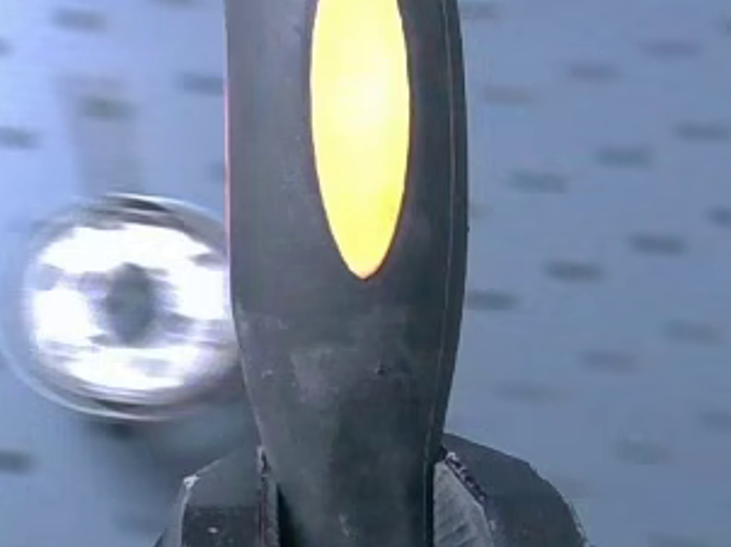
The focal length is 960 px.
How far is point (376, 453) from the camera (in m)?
0.09
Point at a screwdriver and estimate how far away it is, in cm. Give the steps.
Pixel: (344, 102)
Endpoints: (250, 396), (446, 396)
Span in pixels = 446 − 250 = 196 px
Physical span ≈ 1.9 cm
Depth = focal length × physical span ÷ span in pixels = 960 × 1.9 ÷ 196 = 9.3 cm
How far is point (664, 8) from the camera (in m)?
0.26
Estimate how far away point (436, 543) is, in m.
0.09
